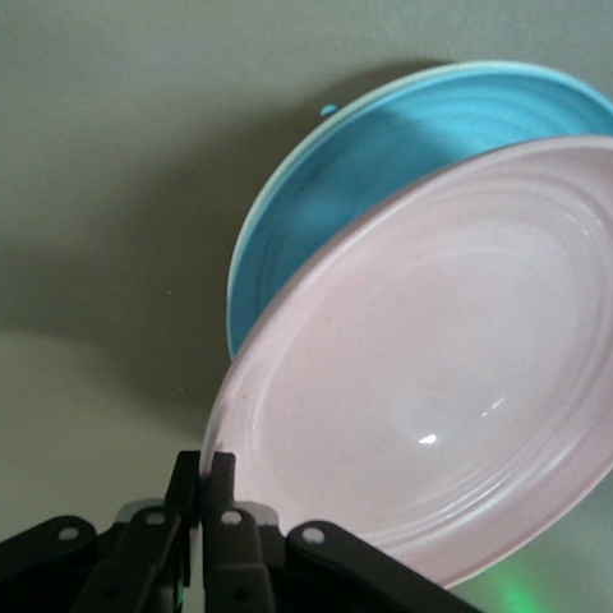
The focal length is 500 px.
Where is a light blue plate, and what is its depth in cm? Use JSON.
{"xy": [434, 118], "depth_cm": 19.8}
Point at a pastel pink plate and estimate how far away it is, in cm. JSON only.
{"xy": [432, 392], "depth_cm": 19.5}
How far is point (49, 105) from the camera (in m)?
0.20
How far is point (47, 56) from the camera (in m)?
0.19
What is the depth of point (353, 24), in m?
0.19
